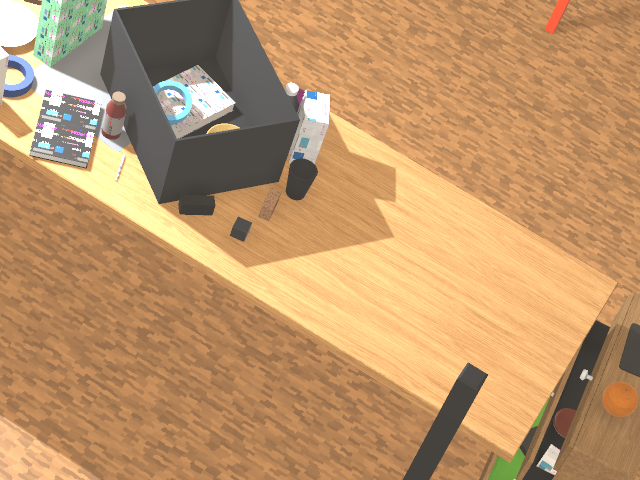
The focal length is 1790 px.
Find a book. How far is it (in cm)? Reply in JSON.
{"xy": [65, 129], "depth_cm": 407.7}
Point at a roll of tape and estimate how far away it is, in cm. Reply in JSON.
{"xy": [182, 92], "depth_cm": 416.0}
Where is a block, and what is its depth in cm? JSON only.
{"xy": [240, 229], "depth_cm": 399.9}
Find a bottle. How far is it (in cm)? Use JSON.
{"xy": [114, 116], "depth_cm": 405.3}
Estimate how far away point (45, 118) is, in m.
4.08
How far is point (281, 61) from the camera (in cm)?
557.0
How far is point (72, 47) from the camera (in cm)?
424.3
